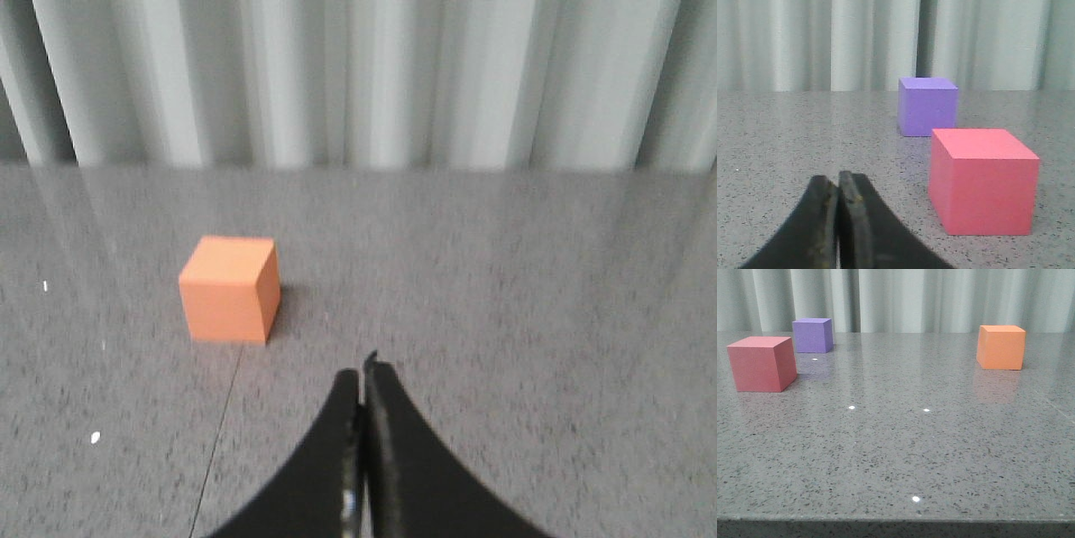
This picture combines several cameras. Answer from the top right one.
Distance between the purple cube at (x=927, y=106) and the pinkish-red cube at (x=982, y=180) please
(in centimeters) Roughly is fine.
20
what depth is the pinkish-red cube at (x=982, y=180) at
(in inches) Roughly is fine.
11
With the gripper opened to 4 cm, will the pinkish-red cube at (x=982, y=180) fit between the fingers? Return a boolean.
False
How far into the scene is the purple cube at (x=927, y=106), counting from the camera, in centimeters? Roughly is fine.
48
